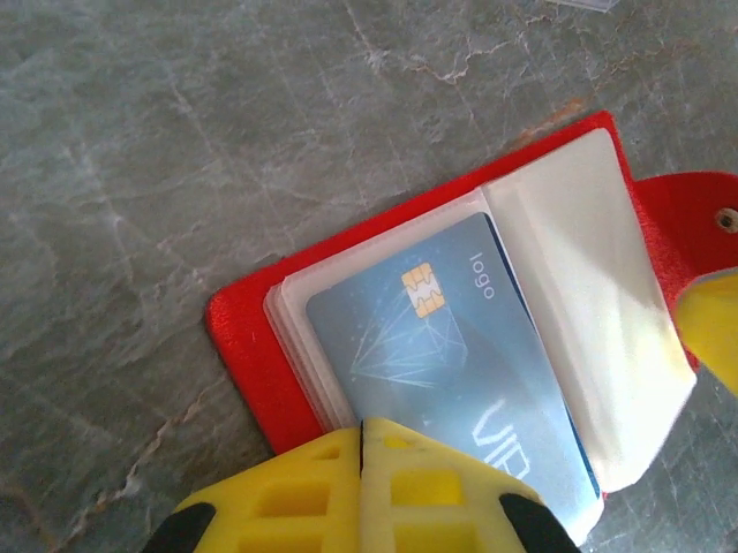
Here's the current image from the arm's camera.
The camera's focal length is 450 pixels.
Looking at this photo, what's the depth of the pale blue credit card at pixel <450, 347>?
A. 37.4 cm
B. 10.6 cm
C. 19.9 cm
B. 10.6 cm

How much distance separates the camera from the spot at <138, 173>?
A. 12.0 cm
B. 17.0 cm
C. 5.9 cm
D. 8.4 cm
D. 8.4 cm

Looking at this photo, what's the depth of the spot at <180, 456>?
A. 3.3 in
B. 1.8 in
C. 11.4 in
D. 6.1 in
A. 3.3 in

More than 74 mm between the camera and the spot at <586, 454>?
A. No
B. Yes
B. Yes

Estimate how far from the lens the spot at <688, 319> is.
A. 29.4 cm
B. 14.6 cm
B. 14.6 cm

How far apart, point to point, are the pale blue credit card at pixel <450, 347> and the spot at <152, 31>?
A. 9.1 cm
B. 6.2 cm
A. 9.1 cm

